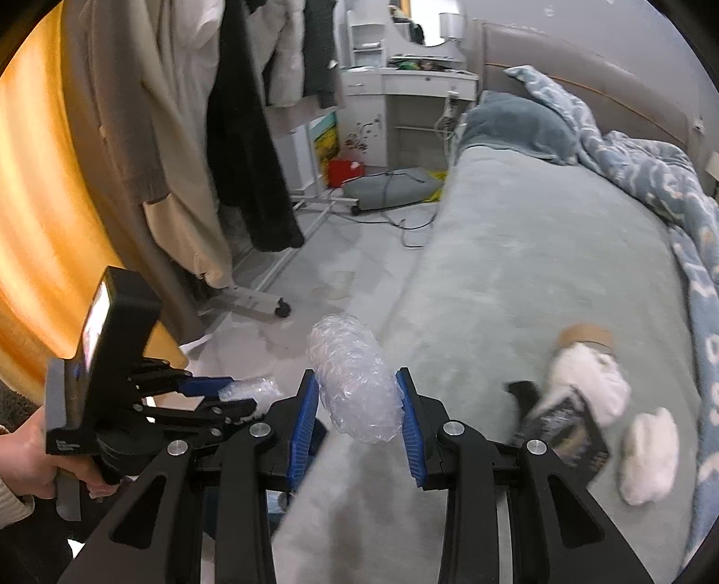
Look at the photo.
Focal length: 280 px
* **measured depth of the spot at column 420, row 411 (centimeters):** 8.4
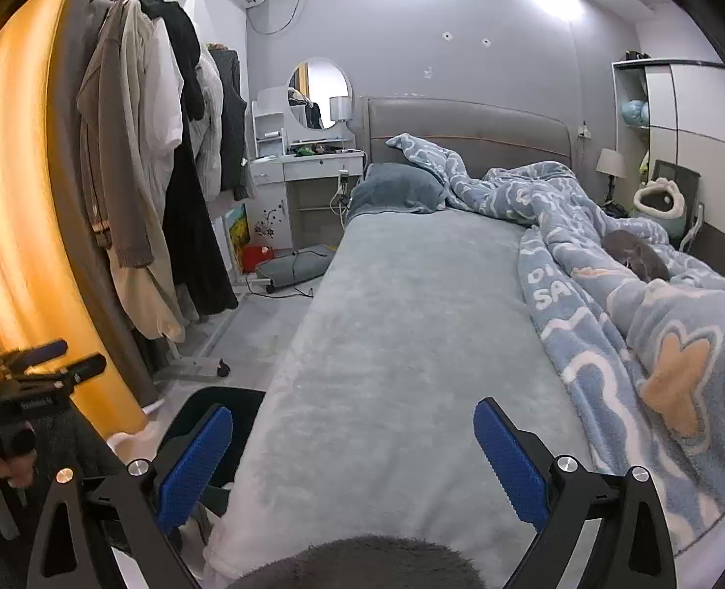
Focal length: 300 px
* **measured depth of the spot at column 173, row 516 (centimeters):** 5.1
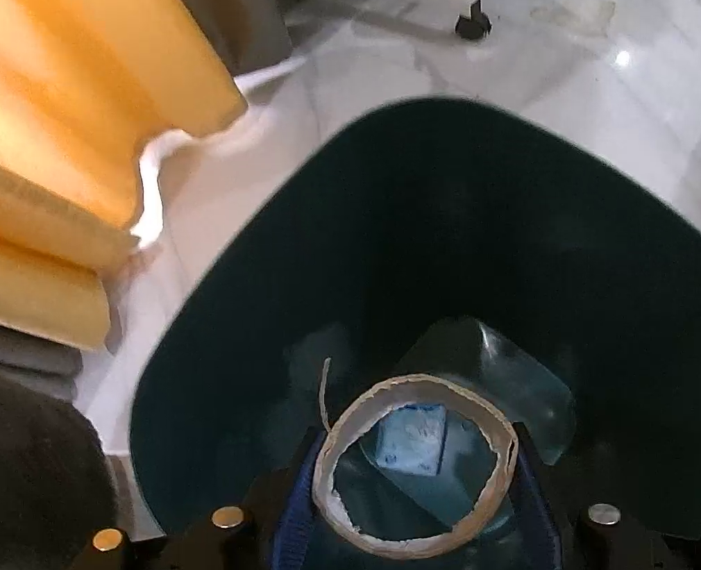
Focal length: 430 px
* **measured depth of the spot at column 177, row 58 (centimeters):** 42.8
